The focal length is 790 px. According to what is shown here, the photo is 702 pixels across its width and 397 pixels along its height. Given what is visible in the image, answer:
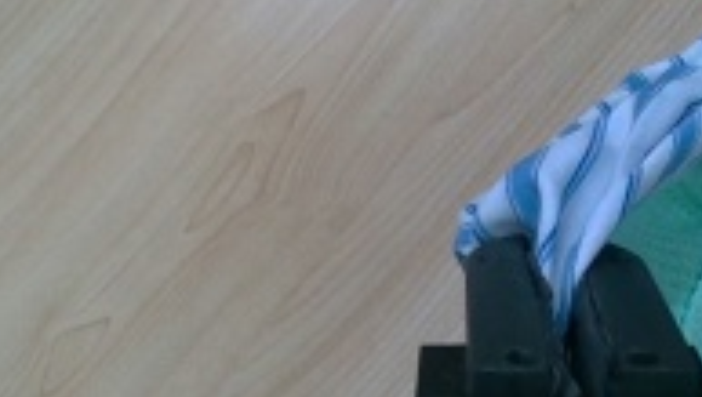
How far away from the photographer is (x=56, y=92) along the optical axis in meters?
0.317

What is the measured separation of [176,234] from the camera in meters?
0.271

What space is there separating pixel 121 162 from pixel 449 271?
0.128m

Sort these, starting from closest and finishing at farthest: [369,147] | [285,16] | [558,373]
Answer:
[558,373] < [369,147] < [285,16]

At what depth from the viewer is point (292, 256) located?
25.3 cm

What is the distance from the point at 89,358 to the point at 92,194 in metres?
0.060

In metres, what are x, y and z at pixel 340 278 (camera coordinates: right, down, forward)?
(-0.003, 0.025, 0.244)

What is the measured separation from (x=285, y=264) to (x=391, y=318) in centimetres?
4.0

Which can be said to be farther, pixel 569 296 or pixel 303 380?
pixel 303 380

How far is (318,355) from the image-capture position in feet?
0.773

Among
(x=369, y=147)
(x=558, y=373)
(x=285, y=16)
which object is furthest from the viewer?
(x=285, y=16)

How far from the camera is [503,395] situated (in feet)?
0.244

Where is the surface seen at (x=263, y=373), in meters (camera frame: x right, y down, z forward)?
(-0.025, 0.052, 0.239)

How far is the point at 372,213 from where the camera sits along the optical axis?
0.820ft

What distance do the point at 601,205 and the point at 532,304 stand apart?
0.014 meters

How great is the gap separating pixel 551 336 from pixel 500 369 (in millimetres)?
10

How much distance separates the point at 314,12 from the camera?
0.961 feet

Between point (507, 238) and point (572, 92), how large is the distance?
0.158 m

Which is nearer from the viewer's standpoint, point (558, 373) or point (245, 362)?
point (558, 373)

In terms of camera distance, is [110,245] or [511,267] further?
[110,245]

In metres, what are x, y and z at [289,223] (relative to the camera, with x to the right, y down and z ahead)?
(-0.019, 0.009, 0.258)

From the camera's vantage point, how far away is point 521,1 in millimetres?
266

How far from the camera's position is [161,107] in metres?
0.297
